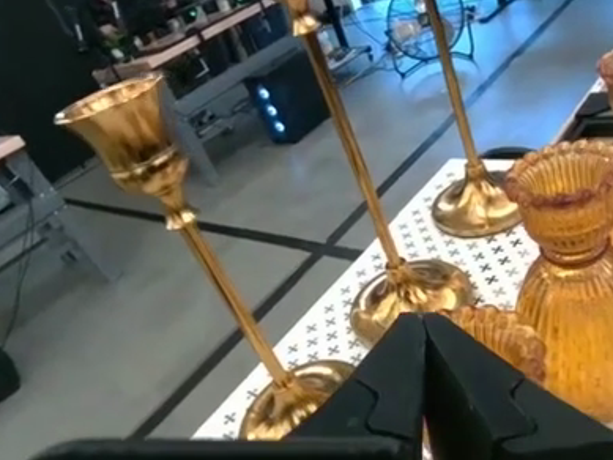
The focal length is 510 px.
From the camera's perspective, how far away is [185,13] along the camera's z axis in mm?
3348

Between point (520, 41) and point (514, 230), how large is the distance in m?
3.557

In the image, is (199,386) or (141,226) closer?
(199,386)

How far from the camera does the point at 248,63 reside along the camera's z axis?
333.2 cm

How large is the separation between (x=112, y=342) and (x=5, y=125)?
2.234 meters

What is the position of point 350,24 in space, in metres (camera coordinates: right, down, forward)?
(0.402, -1.809, 4.557)

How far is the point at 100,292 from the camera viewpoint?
2764mm

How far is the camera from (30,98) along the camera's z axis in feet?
12.582

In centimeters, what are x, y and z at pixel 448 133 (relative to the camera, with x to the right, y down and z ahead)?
(75.3, -51.3, 265.2)

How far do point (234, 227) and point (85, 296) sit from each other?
32.80 inches

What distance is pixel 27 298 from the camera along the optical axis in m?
3.047

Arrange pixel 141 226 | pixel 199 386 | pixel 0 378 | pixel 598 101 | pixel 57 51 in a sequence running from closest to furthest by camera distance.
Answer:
1. pixel 598 101
2. pixel 199 386
3. pixel 0 378
4. pixel 141 226
5. pixel 57 51

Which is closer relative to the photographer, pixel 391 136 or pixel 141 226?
pixel 391 136

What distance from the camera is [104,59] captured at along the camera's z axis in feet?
11.235

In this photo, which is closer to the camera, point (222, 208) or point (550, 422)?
point (550, 422)

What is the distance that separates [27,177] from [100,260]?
0.521 m

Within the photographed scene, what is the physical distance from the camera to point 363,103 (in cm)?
352.8

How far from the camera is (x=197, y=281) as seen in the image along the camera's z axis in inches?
96.80

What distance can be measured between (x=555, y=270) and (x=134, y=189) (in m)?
0.146

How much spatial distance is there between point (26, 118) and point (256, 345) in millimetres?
4160

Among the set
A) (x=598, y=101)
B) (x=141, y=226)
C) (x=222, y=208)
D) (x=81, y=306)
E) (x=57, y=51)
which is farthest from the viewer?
(x=57, y=51)

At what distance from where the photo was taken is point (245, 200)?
2.997m

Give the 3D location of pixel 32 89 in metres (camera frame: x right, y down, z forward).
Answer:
(-1.866, -0.967, 3.833)
